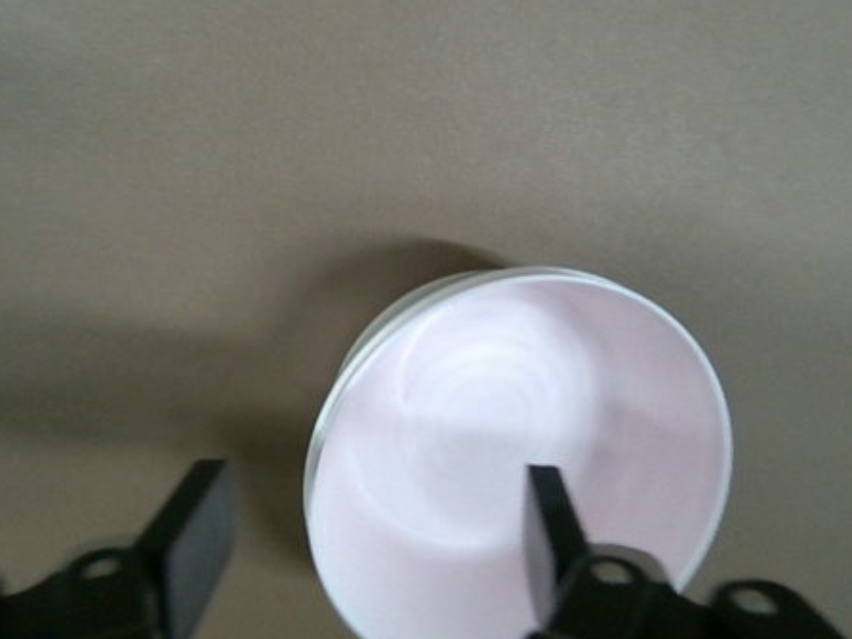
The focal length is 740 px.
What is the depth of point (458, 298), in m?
0.192
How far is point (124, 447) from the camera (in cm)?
21.7
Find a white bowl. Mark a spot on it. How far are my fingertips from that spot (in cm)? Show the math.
Where the fingertips would meet: at (377, 526), depth: about 16.4 cm
White bowl: at (490, 372), depth: about 22.2 cm
Forward = object depth - fingertip depth = 22.2 - 16.4 = 5.8 cm
Right of the fingertips: about 3.1 cm
Down from the fingertips: about -2.4 cm
Total distance = sqrt(forward^2 + right^2 + down^2) = sqrt(5.8^2 + 3.1^2 + (-2.4)^2) = 7.0 cm
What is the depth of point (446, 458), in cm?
22.4
